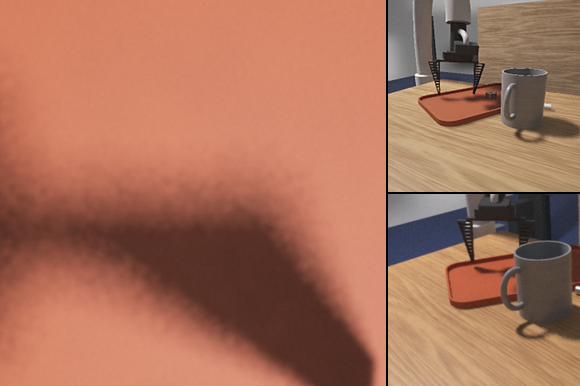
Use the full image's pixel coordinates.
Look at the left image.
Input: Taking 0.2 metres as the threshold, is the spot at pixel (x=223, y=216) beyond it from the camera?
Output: no
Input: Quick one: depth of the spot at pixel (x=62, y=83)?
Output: 12.5 centimetres
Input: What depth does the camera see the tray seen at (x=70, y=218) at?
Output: 12.9 centimetres
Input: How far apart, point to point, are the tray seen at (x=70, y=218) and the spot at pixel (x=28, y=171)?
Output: 1.0 centimetres
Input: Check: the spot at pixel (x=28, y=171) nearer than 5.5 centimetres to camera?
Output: no
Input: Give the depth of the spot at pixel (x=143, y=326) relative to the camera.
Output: 13.5 centimetres
